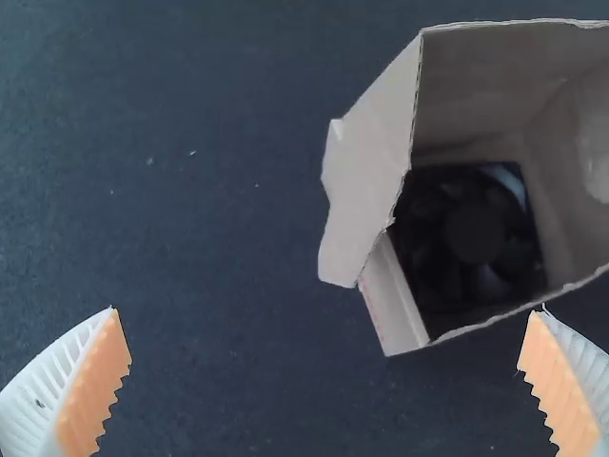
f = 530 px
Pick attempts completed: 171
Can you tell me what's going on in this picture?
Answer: An open cardboard box with a black fan inside sits on a dark surface, with two white and orange gripper fingers at the lower corners.
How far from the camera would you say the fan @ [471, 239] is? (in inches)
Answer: approx. 12.5 inches
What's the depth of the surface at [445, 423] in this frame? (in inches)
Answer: approx. 12.7 inches
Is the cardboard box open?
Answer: Yes, the box is open.
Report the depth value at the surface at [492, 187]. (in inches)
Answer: approx. 13.6 inches
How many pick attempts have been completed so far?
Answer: 171 pick attempts
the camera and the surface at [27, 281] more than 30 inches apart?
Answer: no
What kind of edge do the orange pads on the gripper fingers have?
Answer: Jagged, saw-like teeth
